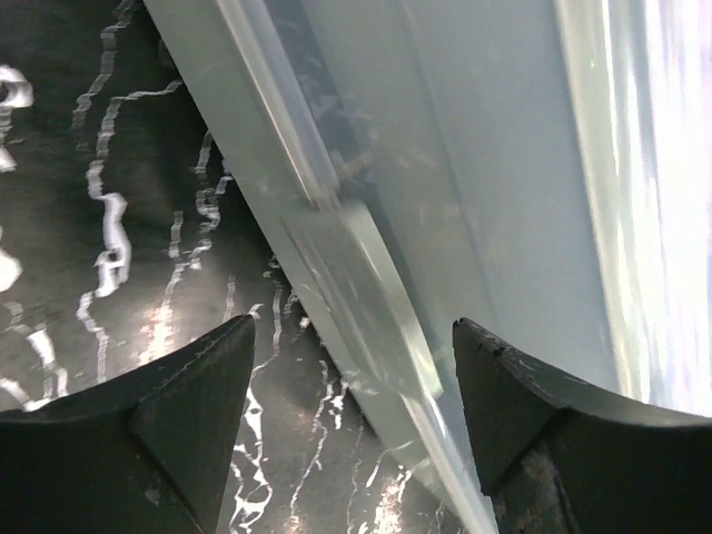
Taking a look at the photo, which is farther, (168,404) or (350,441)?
(350,441)

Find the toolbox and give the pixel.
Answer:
[478,167]

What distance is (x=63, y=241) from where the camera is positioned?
0.207m

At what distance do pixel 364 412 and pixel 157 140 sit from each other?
0.775ft

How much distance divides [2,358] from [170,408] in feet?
0.566

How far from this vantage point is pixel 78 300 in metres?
0.214

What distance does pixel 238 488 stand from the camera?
0.925 feet

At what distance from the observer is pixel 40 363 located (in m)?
0.208

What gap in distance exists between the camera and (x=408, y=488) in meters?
0.383

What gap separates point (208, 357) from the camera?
105 mm

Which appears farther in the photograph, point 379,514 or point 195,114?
point 379,514

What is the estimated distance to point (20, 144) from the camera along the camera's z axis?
0.630ft

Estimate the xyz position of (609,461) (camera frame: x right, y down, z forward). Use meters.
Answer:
(0.034, 0.026, 0.059)

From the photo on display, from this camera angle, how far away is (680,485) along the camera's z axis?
0.165 ft

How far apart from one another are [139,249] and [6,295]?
6.0 centimetres

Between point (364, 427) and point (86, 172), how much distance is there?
0.842 ft

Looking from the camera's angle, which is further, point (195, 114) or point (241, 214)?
point (241, 214)

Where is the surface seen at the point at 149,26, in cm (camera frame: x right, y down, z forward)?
(-10.4, -12.3, 21.5)
